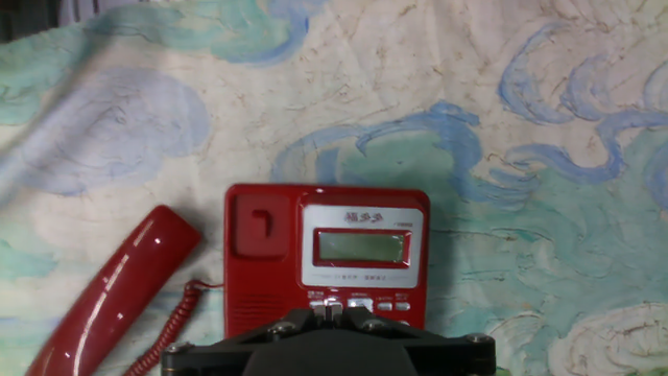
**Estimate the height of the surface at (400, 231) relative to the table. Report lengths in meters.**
about 0.059 meters

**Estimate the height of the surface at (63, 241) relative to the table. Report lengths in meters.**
about 0.000 meters

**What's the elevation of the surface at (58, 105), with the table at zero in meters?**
about 0.016 meters

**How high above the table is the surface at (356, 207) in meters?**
about 0.064 meters

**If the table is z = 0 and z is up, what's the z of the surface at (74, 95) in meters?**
about 0.016 meters

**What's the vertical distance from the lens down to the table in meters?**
about 0.410 meters

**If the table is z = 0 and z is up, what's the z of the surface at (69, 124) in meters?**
about 0.015 meters

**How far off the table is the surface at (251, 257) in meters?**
about 0.041 meters

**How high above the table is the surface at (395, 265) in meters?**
about 0.053 meters

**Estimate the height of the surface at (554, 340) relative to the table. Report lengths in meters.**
about 0.000 meters

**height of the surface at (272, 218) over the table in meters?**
about 0.044 meters

